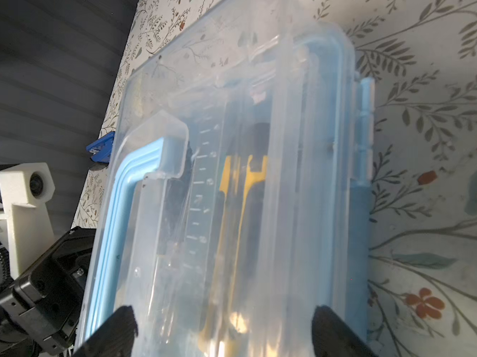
Input: I need the distance between the fingertips and the light-blue handle seen at (142,161).
A: 17 cm B: 12 cm C: 8 cm D: 6 cm
Output: C
